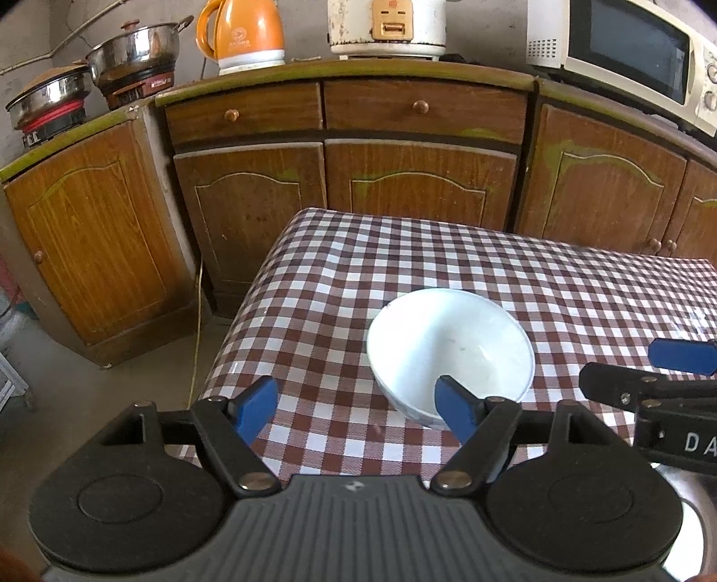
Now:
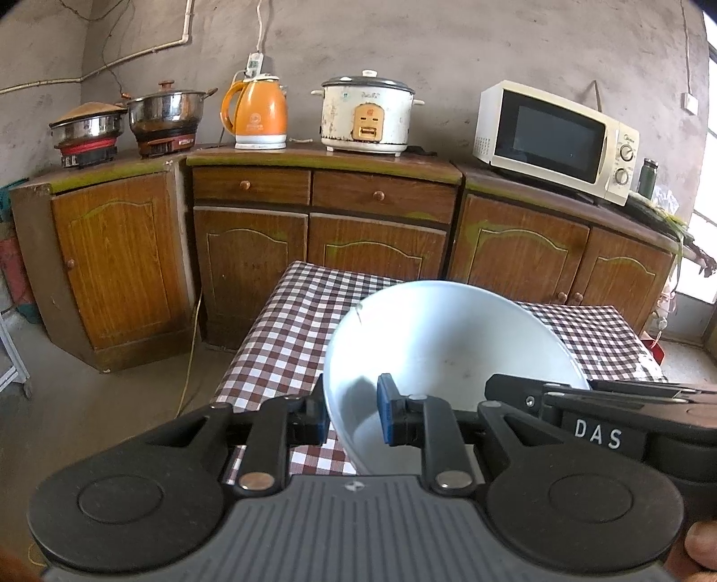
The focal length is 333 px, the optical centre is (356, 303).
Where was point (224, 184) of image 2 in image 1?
[207, 119]
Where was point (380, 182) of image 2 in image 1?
[420, 89]
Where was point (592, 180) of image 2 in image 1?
[681, 101]
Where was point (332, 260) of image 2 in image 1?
[362, 200]
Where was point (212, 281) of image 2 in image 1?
[211, 243]
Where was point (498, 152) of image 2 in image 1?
[572, 54]
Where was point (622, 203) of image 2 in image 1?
[711, 133]
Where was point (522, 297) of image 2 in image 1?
[610, 242]
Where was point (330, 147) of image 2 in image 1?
[344, 54]
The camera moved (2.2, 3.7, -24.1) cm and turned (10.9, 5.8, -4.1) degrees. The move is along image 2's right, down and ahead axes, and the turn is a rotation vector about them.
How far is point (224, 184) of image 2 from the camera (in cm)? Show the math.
Same point in image 1: (207, 119)
Lens distortion: too large to triangulate
Estimated depth ≈ 83.9 cm
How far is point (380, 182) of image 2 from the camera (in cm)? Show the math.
Same point in image 1: (420, 89)
Lens distortion: too large to triangulate
Estimated depth ≈ 78.7 cm
